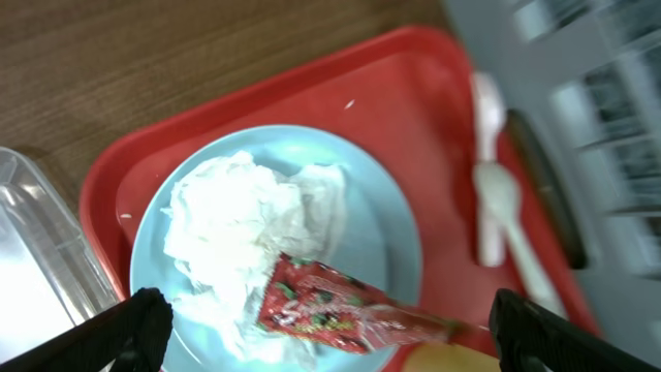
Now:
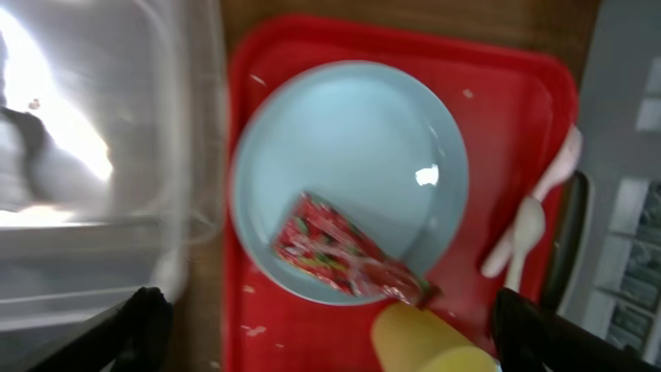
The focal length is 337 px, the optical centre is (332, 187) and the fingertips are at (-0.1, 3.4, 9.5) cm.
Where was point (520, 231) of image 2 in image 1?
[493, 202]
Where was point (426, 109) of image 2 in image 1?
[311, 143]
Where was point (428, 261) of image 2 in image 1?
[412, 279]
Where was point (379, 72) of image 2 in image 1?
[241, 138]
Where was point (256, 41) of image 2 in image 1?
[95, 183]
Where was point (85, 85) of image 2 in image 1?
out of view
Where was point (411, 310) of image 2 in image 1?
[440, 351]
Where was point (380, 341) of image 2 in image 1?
out of view
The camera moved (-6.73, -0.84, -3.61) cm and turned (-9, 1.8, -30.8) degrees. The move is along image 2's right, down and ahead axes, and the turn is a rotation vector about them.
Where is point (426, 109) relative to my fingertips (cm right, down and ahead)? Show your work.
In image 1: (311, 143)
Lens distortion: small
Corrected for the turn = (311, 143) rotated by (9, -1.8, 30.8) degrees = (341, 82)
Shift in x = 341 − 426 = -85 px
Pixels from centre = 341 − 332 = 9 px
Depth = (focal length × move right − pixels from centre × move ahead) ÷ shift = (337 × (-6.73) − 9 × (-3.61)) ÷ (-85) = (-2268.01 − (-32.49)) ÷ (-85) = -2235.52 ÷ (-85) = 26.3 cm
Right of the camera = (x − centre x) × depth ÷ focal length = (426 − 332) × 26.3 ÷ 337 = 7.3 cm
Down from the camera = (y − centre y) × depth ÷ focal length = (109 − 187) × 26.3 ÷ 337 = -6.1 cm
From the fingertips = (right, down, depth) − fingertips = (7.3, -6.1, 26.3) − (-0.1, 3.4, 9.5) = (7.4, -9.5, 16.8) cm
Is that point where the fingertips would close? no
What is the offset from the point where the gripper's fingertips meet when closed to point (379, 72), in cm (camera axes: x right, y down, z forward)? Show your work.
In image 1: (241, 138)
Lens distortion: small
Corrected for the turn = (241, 138) rotated by (9, -1.8, 30.8) degrees = (280, 39)
Shift in x = 280 − 379 = -99 px
Pixels from centre = 280 − 332 = -52 px
Depth = (focal length × move right − pixels from centre × move ahead) ÷ shift = (337 × (-6.73) − (-52) × (-3.61)) ÷ (-99) = (-2268.01 − 187.72) ÷ (-99) = -2455.73 ÷ (-99) = 24.8 cm
Right of the camera = (x − centre x) × depth ÷ focal length = (379 − 332) × 24.8 ÷ 337 = 3.5 cm
Down from the camera = (y − centre y) × depth ÷ focal length = (72 − 187) × 24.8 ÷ 337 = -8.5 cm
From the fingertips = (right, down, depth) − fingertips = (3.5, -8.5, 24.8) − (-0.1, 3.4, 9.5) = (3.6, -11.9, 15.3) cm
Is that point where the fingertips would close? no
